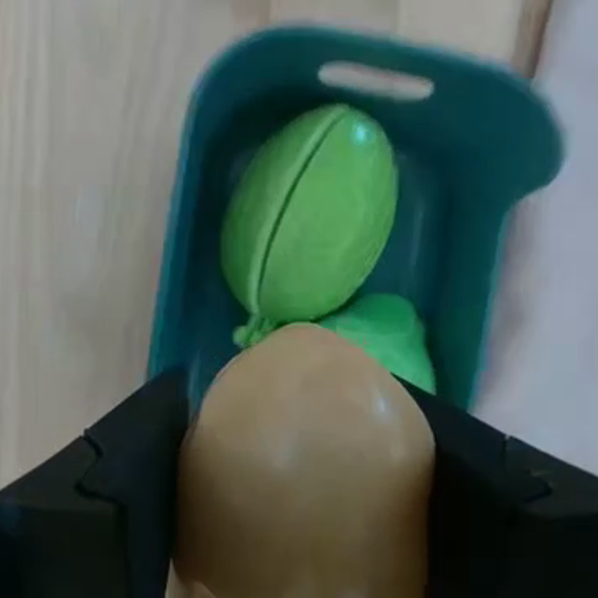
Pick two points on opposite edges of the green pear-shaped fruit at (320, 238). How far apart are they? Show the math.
Physical span ≈ 4.9 cm
Opposite edges: (233, 195), (373, 265)
Span in the image = √((373 - 233)² + (265 - 195)²) = 157 px
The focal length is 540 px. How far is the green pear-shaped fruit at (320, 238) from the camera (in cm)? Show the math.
Distance = focal length · physical span / span in the image = 540 · 4.9 / 157 = 16.9 cm
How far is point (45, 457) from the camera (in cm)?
19.3
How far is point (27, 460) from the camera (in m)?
0.192
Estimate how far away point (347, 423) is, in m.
0.076
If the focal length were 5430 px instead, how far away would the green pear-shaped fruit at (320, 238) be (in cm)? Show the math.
Distance = focal length · physical span / span in the image = 5430 · 4.9 / 157 = 169.5 cm
